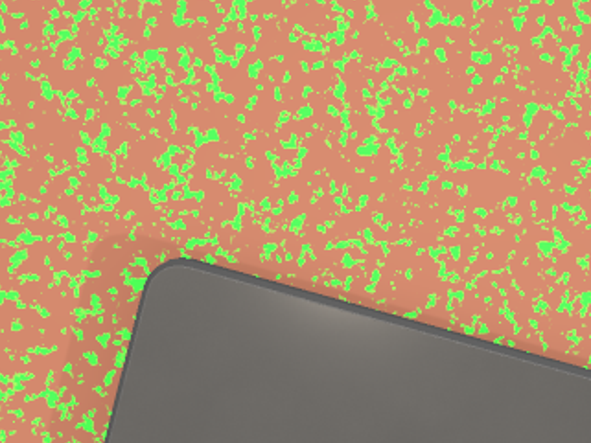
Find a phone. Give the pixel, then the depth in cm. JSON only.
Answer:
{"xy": [376, 436], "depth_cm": 24.0}

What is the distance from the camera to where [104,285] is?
0.251 metres

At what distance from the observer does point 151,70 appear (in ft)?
0.807

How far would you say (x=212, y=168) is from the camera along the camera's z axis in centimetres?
24.7

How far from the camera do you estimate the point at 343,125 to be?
0.244 metres
